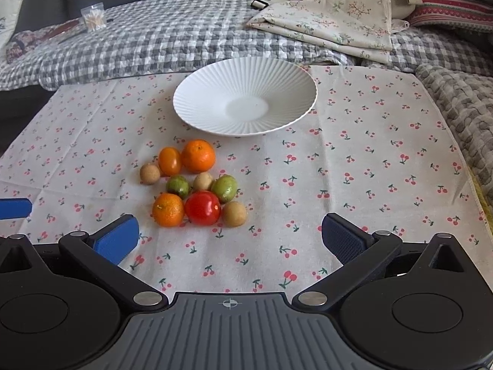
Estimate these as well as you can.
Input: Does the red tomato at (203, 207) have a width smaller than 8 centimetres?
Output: yes
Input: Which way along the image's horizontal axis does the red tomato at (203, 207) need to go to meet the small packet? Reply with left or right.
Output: left
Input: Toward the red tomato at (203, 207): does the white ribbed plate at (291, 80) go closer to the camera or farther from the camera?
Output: closer
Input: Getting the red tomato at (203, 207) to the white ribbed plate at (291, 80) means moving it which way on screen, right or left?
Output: right
